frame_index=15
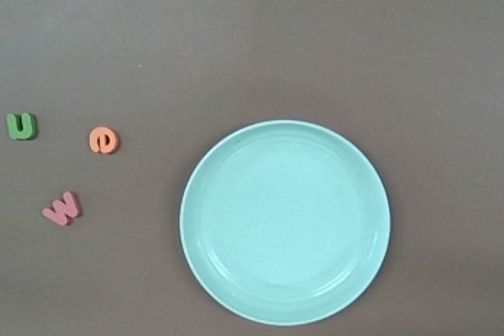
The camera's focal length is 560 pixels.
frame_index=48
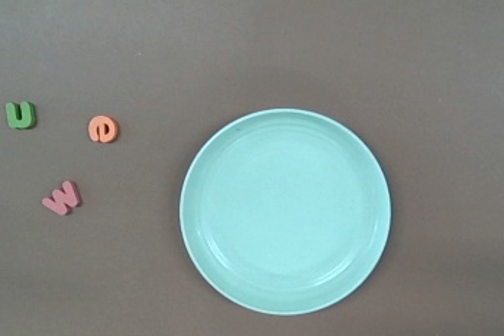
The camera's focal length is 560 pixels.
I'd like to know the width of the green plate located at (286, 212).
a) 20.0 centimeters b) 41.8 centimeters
a) 20.0 centimeters

